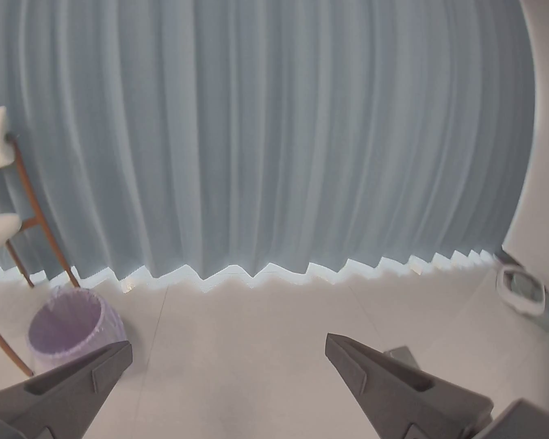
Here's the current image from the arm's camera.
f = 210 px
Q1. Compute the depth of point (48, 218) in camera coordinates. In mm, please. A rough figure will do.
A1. 521 millimetres

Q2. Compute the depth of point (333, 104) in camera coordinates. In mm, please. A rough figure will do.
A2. 637 millimetres

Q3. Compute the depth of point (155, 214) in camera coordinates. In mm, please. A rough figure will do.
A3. 677 millimetres

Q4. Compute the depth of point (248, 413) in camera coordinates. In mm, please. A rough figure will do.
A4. 401 millimetres

